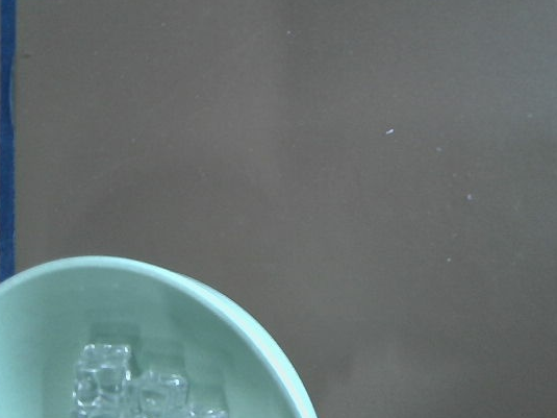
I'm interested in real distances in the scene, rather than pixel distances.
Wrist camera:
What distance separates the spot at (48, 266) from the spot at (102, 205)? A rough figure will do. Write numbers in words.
sixty millimetres
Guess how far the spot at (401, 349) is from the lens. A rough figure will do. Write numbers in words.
one hundred ninety-seven millimetres
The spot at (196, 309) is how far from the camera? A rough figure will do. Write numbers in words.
one hundred eighty millimetres
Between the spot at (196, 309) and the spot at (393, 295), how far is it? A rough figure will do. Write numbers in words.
eighty millimetres
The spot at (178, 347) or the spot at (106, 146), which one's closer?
the spot at (178, 347)
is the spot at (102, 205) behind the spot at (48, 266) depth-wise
yep
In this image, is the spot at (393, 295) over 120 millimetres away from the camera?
yep
